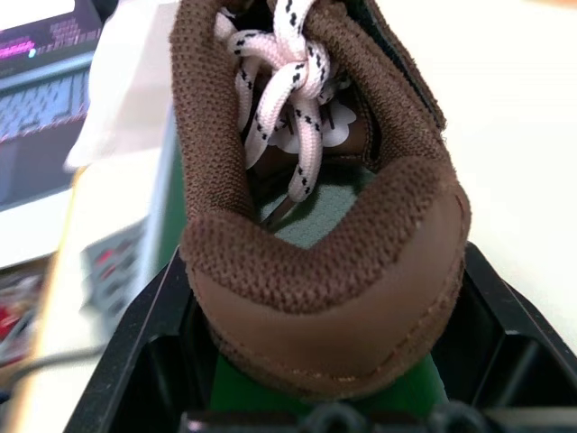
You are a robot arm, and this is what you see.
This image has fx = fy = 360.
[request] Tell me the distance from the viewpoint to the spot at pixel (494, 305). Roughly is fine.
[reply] 0.06 metres.
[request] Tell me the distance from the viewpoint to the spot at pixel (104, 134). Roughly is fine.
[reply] 0.26 metres.
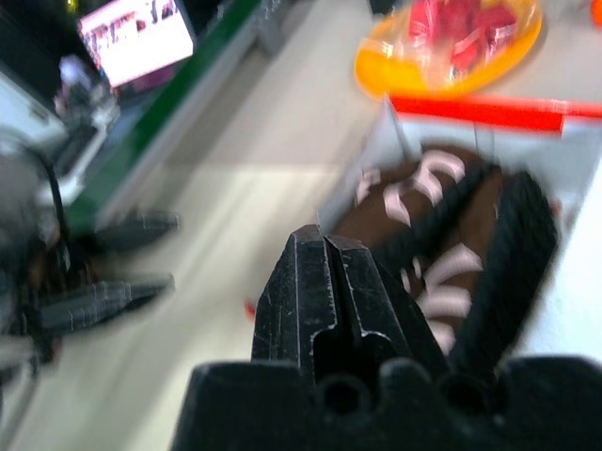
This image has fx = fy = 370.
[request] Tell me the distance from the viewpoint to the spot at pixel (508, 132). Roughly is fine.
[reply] 0.25 metres.
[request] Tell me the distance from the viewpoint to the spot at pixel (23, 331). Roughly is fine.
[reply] 0.19 metres.
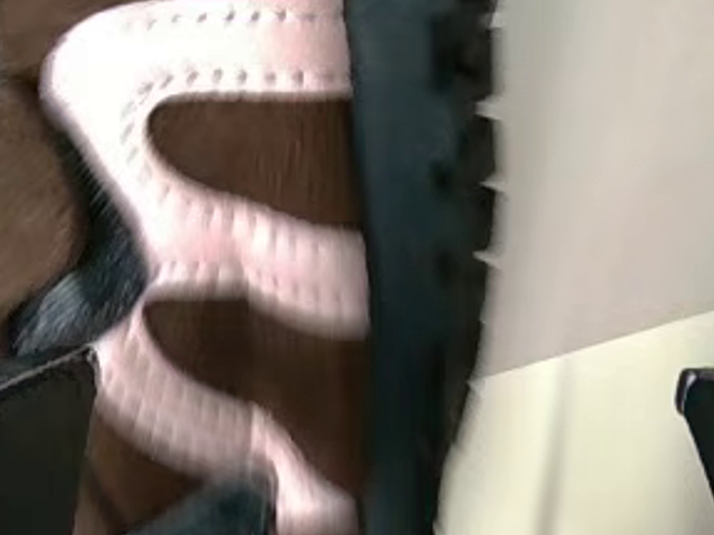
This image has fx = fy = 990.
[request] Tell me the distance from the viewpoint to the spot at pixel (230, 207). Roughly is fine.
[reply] 0.11 metres.
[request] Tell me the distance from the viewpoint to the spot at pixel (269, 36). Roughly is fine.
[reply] 0.10 metres.
